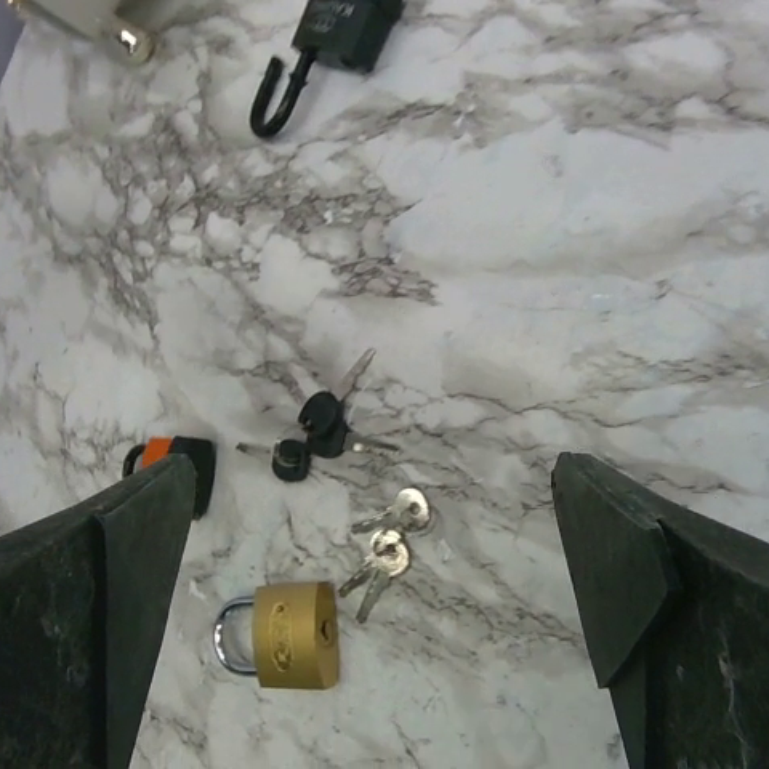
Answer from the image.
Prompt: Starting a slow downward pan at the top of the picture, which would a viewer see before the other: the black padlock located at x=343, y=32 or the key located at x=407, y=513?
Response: the black padlock

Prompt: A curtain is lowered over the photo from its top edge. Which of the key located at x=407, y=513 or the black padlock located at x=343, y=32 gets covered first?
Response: the black padlock

